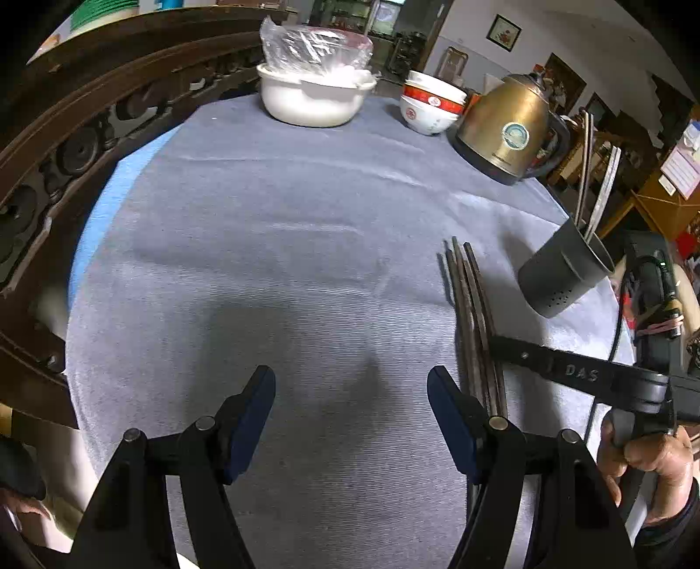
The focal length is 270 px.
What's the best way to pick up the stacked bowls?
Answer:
Support the bottom bowl and keep them level.
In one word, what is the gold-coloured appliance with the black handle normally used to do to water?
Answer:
Boil
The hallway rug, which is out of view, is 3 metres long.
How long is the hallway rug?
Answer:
3 metres long.
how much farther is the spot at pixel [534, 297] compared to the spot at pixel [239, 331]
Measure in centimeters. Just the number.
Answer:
8.2
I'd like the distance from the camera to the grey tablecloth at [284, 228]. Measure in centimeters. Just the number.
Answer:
21.8
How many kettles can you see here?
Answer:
There is one kettle.
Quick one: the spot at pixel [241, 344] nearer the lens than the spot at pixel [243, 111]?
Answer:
Yes.
